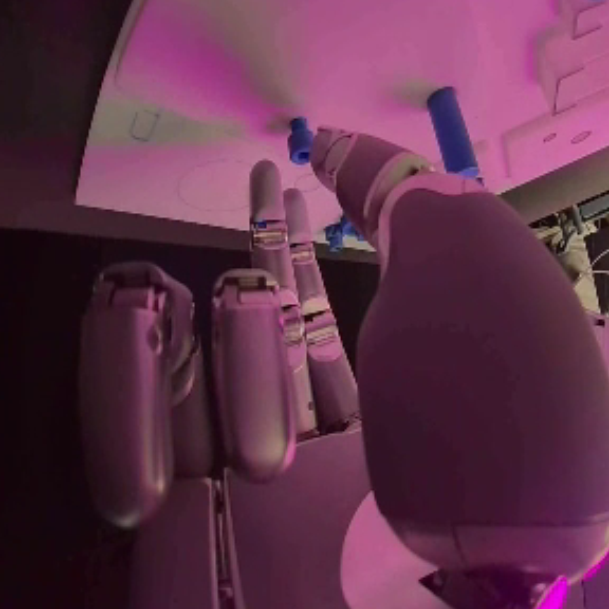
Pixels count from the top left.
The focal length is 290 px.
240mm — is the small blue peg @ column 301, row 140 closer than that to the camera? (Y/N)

Y

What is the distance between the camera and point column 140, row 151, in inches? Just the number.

5.4

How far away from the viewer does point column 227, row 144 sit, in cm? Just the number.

14.9

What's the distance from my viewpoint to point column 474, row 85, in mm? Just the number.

120

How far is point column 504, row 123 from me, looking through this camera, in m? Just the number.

0.155

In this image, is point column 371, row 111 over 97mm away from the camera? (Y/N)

Y

